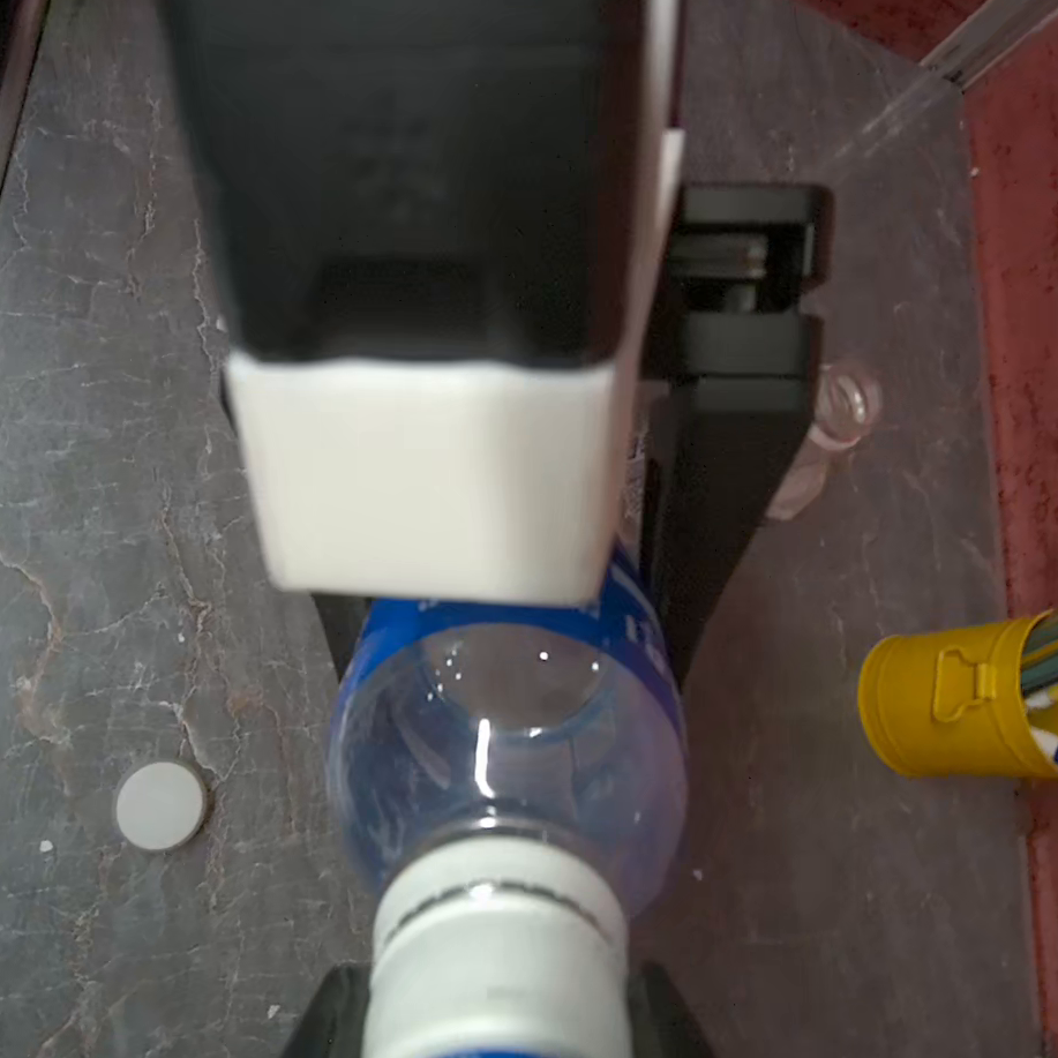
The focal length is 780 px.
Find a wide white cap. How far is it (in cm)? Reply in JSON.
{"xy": [494, 1051], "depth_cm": 7.1}
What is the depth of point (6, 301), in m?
0.38
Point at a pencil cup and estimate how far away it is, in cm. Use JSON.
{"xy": [939, 685], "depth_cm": 47.3}
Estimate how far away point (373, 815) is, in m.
0.11
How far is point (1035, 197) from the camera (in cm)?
67.0
